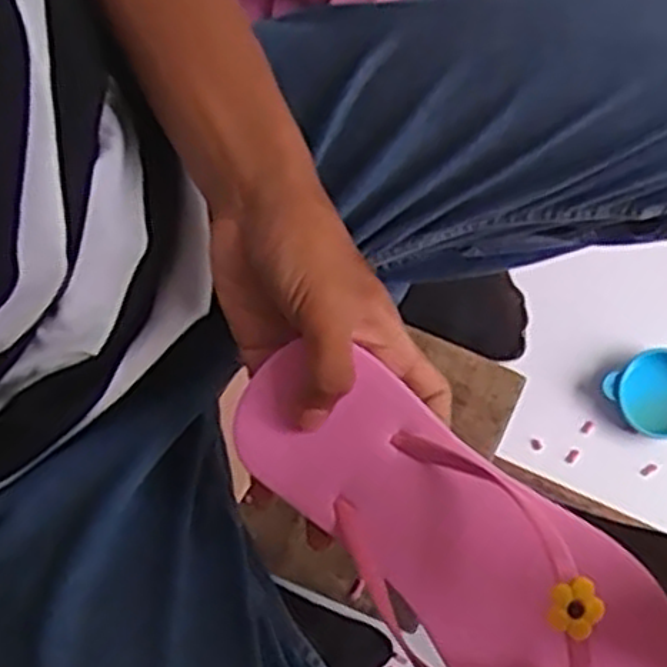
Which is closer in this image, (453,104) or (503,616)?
(503,616)

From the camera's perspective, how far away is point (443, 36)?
17.03 inches

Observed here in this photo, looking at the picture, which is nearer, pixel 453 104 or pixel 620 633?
pixel 620 633

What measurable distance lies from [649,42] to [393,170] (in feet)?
0.44

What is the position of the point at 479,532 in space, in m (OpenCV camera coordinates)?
(0.064, 0.087, 0.387)

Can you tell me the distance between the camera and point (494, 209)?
455mm

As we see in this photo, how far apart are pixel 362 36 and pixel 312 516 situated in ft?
0.76

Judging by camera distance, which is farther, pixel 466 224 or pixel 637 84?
pixel 466 224

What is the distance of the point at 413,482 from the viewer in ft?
1.29

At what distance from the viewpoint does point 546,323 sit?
28.70 inches

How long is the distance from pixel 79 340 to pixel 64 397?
27 millimetres

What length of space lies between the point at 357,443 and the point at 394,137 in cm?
15.5

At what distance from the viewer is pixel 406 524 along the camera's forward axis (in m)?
0.39

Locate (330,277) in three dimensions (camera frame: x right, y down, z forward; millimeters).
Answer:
(0, -23, 387)

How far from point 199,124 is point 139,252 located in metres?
0.07

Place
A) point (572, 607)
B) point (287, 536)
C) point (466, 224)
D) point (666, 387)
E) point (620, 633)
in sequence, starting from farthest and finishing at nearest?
point (666, 387)
point (287, 536)
point (466, 224)
point (620, 633)
point (572, 607)

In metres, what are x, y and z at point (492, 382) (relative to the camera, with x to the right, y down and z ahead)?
(0.111, 0.034, 0.622)

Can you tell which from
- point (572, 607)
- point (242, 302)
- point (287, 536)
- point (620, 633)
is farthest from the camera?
point (287, 536)

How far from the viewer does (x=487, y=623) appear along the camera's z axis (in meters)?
0.38

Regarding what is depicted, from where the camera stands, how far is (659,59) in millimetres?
402

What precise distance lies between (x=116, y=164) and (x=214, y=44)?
0.08 metres

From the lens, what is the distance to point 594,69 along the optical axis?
1.354 feet

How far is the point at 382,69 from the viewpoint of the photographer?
1.461ft
